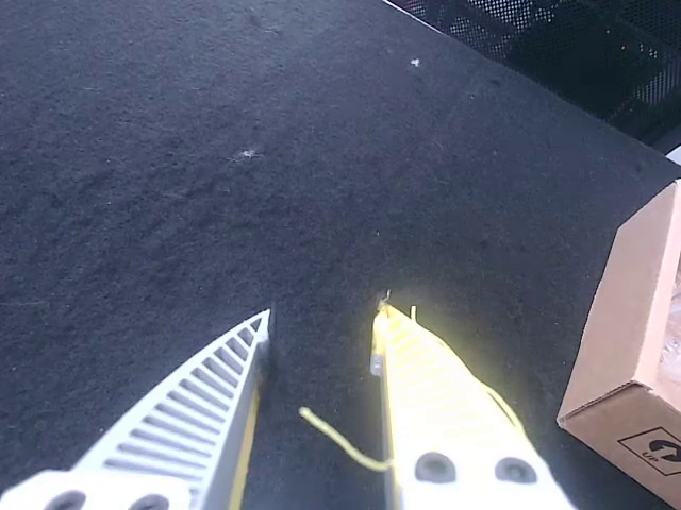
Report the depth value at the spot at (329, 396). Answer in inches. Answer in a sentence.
The distance from the camera to the spot at (329, 396) is 7.9 in.
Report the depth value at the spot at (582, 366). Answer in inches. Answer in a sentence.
The distance from the camera to the spot at (582, 366) is 9.0 in.
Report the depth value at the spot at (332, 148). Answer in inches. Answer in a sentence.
The distance from the camera to the spot at (332, 148) is 11.3 in.
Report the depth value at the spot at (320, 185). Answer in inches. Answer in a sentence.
The distance from the camera to the spot at (320, 185) is 10.5 in.
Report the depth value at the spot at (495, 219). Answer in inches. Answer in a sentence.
The distance from the camera to the spot at (495, 219) is 11.3 in.
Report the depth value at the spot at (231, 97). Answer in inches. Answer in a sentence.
The distance from the camera to the spot at (231, 97) is 11.4 in.
